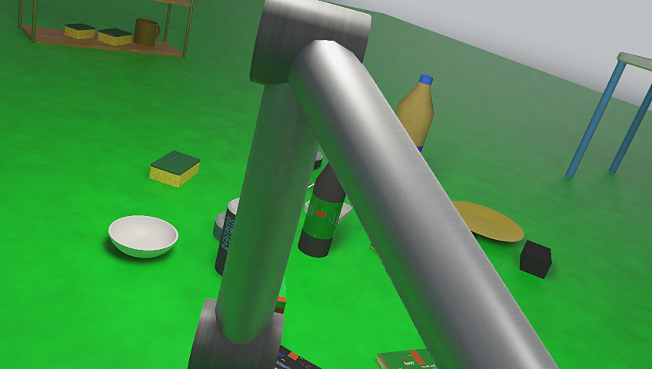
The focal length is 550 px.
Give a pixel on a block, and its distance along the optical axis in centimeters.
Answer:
(535, 259), 117.1 centimeters

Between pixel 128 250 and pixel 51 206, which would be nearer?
pixel 128 250

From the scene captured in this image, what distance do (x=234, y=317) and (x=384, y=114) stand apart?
261mm

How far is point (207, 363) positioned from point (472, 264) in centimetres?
32.2

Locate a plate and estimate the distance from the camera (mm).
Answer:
(488, 222), 1381 mm

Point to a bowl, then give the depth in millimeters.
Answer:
(142, 236), 917 millimeters

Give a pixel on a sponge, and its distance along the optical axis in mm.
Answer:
[174,168], 1118 mm

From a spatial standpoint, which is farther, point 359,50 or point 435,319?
point 359,50

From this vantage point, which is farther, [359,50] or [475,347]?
[359,50]

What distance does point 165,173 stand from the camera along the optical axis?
111.1 centimetres

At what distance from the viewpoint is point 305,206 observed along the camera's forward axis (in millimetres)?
1172

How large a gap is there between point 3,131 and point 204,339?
0.871 m

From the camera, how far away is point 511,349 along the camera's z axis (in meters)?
0.286

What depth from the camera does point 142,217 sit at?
92.3 cm

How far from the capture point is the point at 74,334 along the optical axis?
687mm

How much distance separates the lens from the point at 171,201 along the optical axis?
3.492 ft

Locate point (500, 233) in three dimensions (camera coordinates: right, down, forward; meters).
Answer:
(0.426, 0.119, 1.338)

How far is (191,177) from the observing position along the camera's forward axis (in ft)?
3.864

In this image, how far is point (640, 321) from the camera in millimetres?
1114

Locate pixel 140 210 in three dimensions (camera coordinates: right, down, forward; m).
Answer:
(-0.339, 0.047, 1.003)

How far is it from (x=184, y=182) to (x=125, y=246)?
33.0cm
